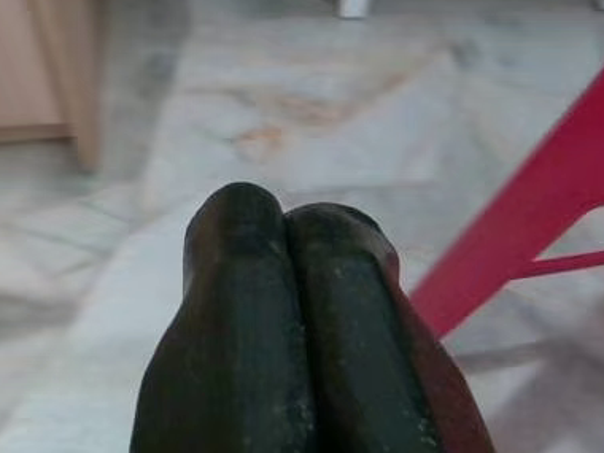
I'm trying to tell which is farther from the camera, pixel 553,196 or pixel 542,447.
Pixel 542,447.

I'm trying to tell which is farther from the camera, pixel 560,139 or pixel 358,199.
Pixel 358,199.

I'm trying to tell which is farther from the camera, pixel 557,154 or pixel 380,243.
Pixel 557,154.

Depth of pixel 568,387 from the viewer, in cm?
65.1 cm.

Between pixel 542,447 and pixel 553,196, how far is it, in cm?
34.2 cm.

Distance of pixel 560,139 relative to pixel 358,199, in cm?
41.4 cm.

